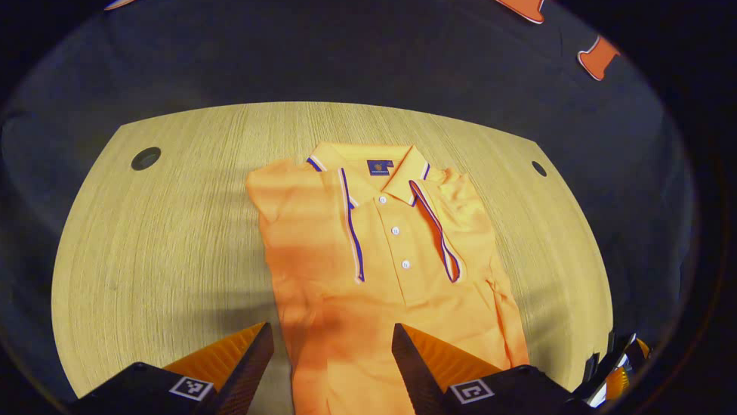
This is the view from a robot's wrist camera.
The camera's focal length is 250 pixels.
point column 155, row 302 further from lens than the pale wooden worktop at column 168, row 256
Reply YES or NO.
NO.
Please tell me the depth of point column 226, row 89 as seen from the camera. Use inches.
13.0 in.
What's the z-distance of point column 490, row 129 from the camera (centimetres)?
55.6 cm.
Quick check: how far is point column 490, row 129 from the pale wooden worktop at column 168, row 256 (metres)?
0.718 m.
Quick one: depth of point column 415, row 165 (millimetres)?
355 mm.
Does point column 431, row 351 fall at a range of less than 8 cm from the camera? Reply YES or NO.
NO.
